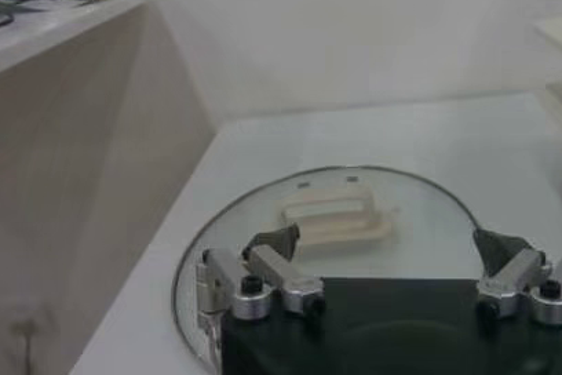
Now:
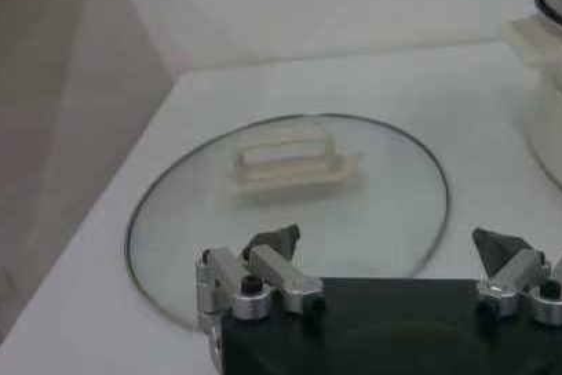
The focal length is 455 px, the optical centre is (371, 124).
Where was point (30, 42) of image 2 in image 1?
[87, 91]
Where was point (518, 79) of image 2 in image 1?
[553, 132]
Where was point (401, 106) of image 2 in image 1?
[436, 159]
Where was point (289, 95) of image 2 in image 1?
[327, 146]
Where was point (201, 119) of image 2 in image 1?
[243, 168]
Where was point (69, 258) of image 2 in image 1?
[119, 307]
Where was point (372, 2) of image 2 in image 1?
[407, 54]
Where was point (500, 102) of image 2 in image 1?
[536, 157]
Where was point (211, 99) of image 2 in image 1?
[252, 149]
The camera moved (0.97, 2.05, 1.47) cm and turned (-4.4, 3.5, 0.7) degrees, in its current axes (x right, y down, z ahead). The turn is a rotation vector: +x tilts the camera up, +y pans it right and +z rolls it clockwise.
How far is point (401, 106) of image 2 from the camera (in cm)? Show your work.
In image 1: (436, 159)
Lens distortion: small
With the camera's turn undone = (436, 159) rotated by (4.4, -3.5, -0.7) degrees = (408, 123)
Shift in y = 123 - 106 = 17 px
Pixels from centre = 123 - 124 = -1 px
Depth = (focal length * move down - pixels from centre * move ahead) / shift = (455 * 2.05 - (-1) * 1.47) / 17 = (932.75 - (-1.47)) / 17 = 934.22 / 17 = 55.0 cm
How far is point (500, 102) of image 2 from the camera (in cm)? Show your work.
In image 1: (536, 157)
Lens distortion: small
With the camera's turn undone = (536, 157) rotated by (4.4, -3.5, -0.7) degrees = (505, 120)
Shift in y = 120 - 102 = 18 px
Pixels from centre = 120 - 124 = -4 px
Depth = (focal length * move down - pixels from centre * move ahead) / shift = (455 * 2.05 - (-4) * 1.47) / 18 = (932.75 - (-5.88)) / 18 = 938.63 / 18 = 52.1 cm
